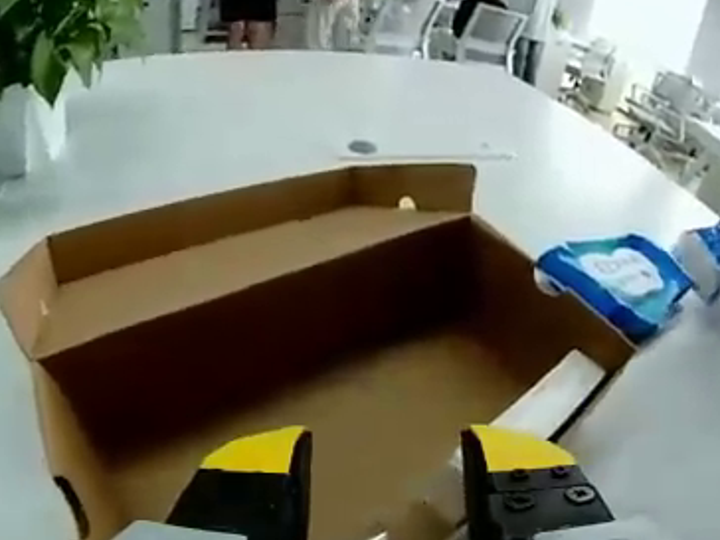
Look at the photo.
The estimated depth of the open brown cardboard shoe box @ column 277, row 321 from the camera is 9.6 inches.
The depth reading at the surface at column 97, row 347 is 6.9 inches.
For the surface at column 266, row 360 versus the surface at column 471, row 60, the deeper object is the surface at column 471, row 60.
